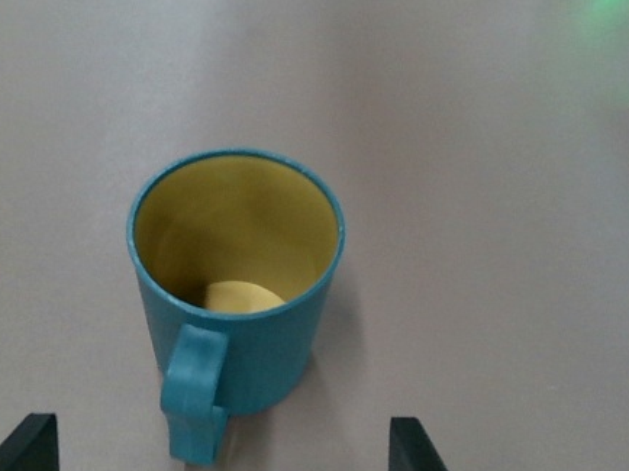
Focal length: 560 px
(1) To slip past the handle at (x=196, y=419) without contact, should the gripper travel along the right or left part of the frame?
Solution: Right.
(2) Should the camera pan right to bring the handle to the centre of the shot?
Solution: No.
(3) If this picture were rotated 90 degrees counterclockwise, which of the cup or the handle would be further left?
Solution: The cup.
